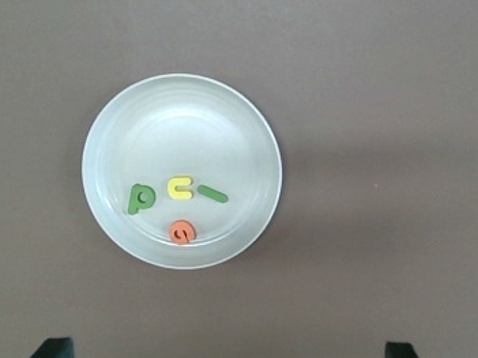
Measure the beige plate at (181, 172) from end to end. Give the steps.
Real span ≈ 20.1 cm
Edges: (81, 171), (283, 171)
Span in pixels = 283 − 81 = 202 px
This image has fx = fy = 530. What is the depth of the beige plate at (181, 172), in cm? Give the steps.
Distance = focal length × real span ÷ span in pixels = 530 × 20.1 ÷ 202 = 52.7 cm
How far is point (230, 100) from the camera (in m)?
0.52
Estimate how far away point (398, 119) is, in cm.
53.9
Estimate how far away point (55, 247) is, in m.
0.56
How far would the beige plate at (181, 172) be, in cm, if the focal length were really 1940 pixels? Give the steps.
Distance = focal length × real span ÷ span in pixels = 1940 × 20.1 ÷ 202 = 193.0 cm
